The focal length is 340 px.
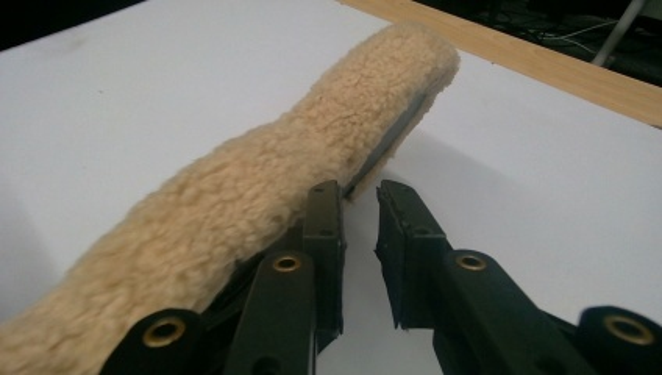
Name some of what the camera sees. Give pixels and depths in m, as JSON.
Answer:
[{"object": "sleeve", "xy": [258, 178], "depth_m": 0.096}]

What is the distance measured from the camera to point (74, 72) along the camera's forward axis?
33.8cm

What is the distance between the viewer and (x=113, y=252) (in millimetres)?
82

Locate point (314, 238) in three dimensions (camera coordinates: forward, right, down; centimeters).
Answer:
(7.2, -0.3, 1.1)

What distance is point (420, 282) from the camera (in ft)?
0.26

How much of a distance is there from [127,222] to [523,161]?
26.1cm

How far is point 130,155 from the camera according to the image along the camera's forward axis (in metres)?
0.27

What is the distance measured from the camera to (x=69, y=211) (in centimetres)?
23.4

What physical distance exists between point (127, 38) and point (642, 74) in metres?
1.71

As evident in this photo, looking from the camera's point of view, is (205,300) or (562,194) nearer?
(205,300)

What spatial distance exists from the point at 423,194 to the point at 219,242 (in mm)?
178

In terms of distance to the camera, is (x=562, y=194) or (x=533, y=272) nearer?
(x=533, y=272)

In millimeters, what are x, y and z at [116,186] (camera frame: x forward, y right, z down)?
(247, -157, 0)

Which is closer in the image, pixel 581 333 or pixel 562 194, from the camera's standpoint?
pixel 581 333

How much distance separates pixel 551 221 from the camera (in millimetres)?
222

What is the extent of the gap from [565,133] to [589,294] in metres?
0.14

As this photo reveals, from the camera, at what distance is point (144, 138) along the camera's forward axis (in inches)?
10.95

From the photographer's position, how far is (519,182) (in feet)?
0.80
